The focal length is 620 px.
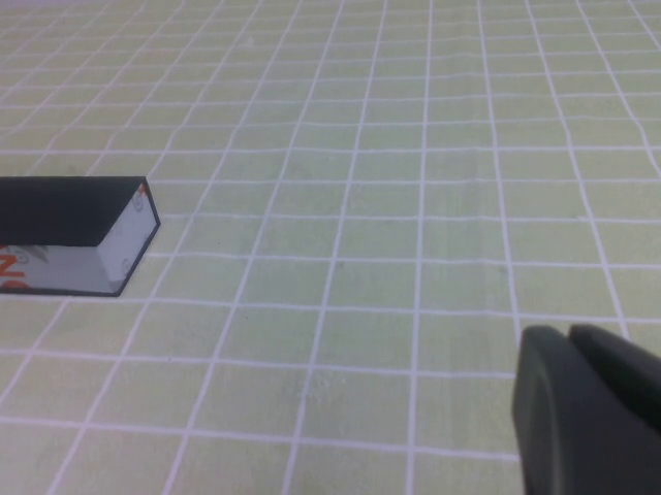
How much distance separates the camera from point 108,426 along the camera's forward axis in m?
0.289

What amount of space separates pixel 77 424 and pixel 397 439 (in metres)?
0.146

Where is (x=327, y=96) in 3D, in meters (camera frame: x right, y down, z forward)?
(0.000, -0.143, 0.543)

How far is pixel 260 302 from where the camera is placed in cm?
34.4

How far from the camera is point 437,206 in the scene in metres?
0.402

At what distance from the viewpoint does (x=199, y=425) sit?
0.285 metres

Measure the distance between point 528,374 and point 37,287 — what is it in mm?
322

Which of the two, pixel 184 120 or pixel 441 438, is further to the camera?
pixel 184 120

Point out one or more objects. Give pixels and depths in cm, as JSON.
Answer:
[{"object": "case", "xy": [62, 221], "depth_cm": 35.2}]

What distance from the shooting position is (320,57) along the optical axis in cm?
61.2

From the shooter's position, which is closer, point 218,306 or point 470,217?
point 218,306

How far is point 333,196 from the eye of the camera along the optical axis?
421mm

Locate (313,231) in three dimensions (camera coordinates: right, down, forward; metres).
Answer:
(-0.009, -0.018, 0.392)

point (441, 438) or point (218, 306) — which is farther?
point (218, 306)

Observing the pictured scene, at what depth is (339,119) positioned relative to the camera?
50.7 centimetres

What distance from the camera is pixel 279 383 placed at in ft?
0.983

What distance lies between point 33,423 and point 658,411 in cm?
28.4

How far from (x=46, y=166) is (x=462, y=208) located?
1.044ft
